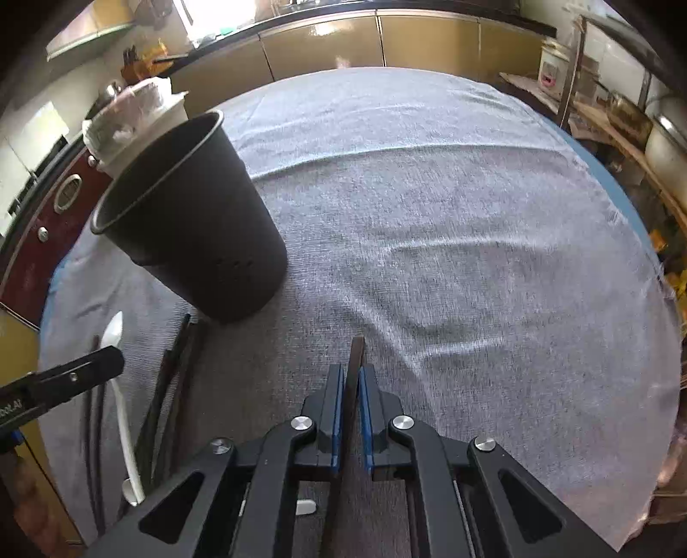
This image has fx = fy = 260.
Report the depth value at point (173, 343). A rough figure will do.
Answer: approximately 0.15 m
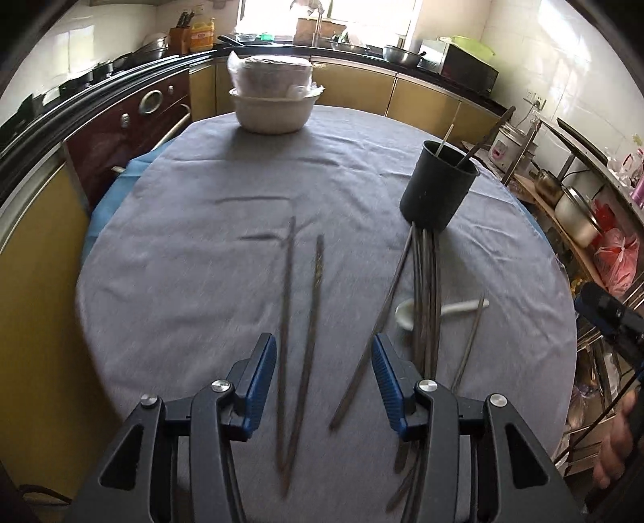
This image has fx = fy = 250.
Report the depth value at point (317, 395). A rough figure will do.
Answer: approximately 0.17 m
